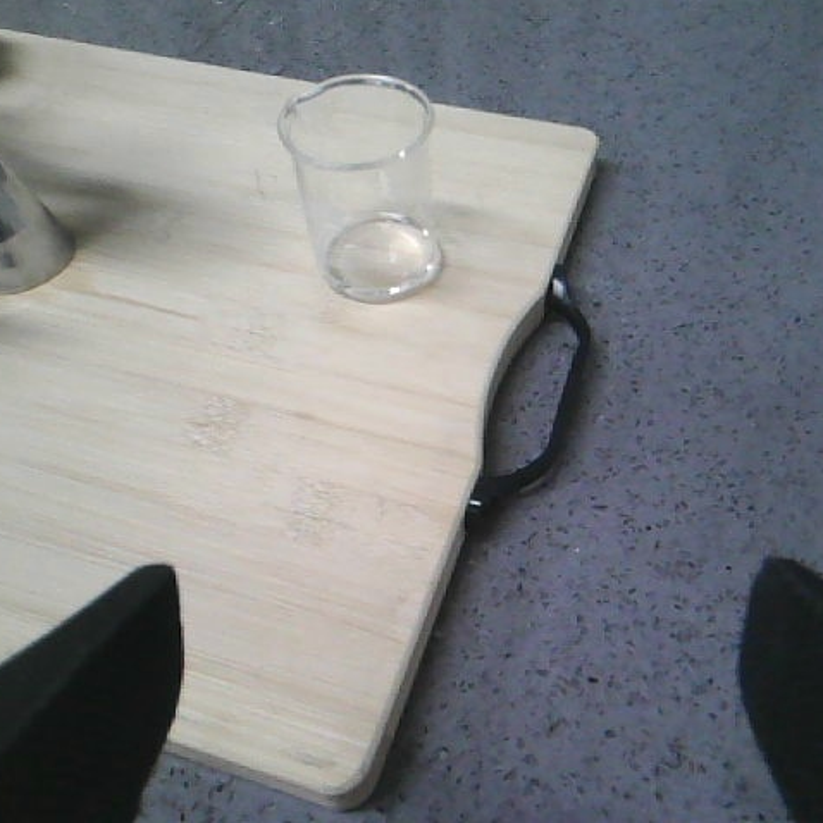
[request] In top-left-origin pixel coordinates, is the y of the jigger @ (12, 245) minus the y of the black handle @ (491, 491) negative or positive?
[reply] negative
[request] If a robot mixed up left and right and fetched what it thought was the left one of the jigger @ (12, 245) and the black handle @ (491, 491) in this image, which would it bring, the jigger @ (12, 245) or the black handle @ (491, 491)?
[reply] the black handle
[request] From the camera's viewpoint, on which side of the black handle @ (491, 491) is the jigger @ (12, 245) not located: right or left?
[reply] right
